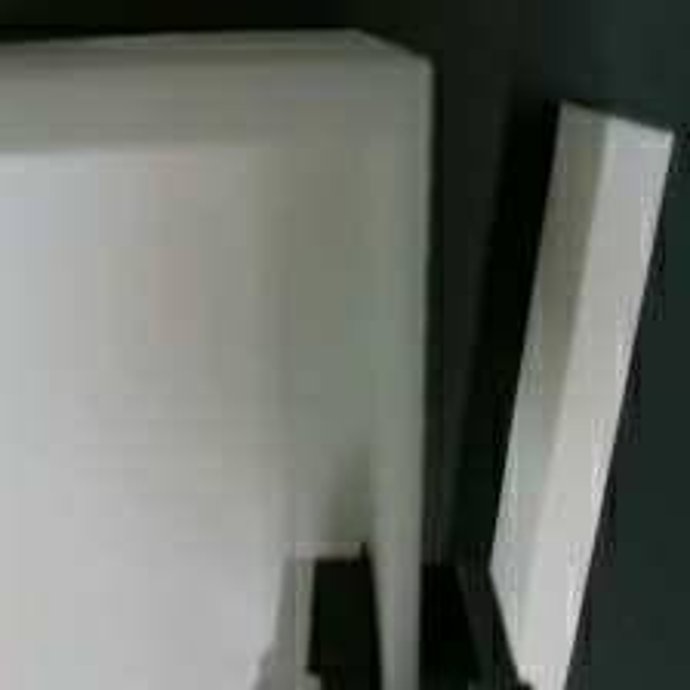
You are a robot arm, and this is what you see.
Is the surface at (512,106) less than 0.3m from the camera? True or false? True.
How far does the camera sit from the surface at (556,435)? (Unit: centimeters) Depth: 16.0cm.
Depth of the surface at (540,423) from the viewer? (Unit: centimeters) Roughly 16.9cm.
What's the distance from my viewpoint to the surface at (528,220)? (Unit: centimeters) 17.4cm or so.
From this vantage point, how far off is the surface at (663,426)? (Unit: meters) About 0.194m.
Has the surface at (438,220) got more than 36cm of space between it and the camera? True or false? False.
